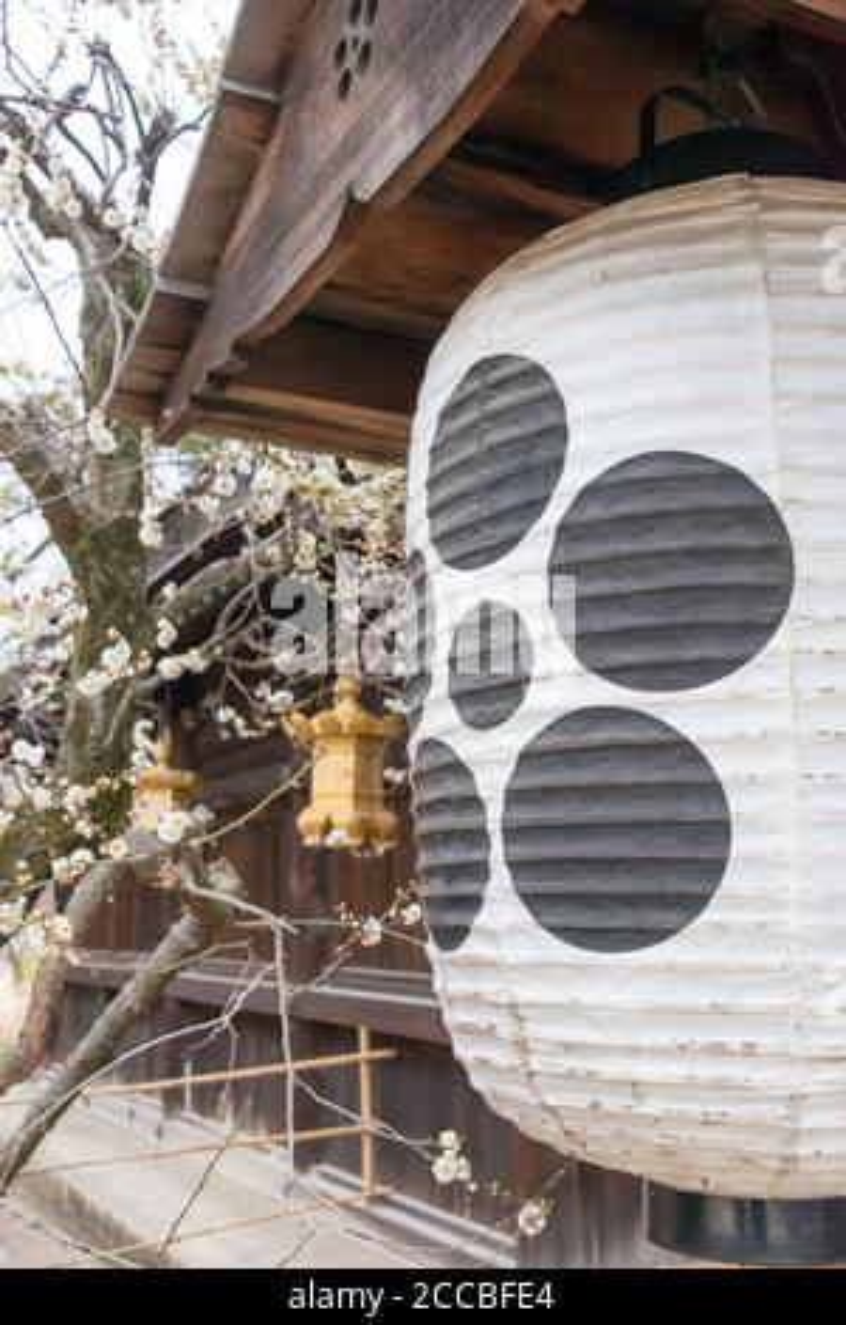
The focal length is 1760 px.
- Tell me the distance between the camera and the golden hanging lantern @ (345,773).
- 12 ft.
